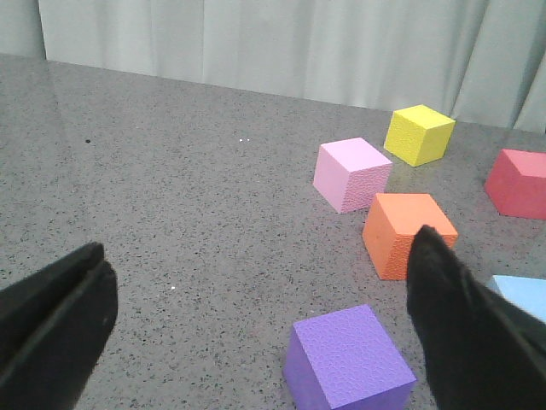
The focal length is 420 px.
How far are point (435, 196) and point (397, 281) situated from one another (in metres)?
0.174

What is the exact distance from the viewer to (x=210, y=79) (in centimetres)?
75.1

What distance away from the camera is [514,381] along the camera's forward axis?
0.067m

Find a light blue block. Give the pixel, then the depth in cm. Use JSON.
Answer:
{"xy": [522, 296], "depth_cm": 32.8}

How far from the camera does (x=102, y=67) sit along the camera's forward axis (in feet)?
2.523

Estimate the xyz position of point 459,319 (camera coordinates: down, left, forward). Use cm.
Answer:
(2.6, -3.6, 8.2)

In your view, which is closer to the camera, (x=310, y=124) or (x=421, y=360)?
(x=421, y=360)

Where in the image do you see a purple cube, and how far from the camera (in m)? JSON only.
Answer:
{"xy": [348, 359], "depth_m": 0.268}

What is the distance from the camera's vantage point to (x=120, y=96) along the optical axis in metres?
0.677

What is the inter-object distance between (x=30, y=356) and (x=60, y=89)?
0.705 meters

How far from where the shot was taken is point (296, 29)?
683 mm

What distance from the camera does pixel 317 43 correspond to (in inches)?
27.28

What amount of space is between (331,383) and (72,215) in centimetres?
31.7

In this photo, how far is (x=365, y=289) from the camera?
0.395m

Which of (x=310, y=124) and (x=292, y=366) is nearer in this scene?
(x=292, y=366)

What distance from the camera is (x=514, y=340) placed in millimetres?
68

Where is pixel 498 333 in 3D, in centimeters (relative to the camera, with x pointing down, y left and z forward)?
(2.5, -3.8, 7.1)

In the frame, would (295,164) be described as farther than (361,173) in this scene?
Yes

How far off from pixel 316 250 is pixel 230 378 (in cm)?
16.1
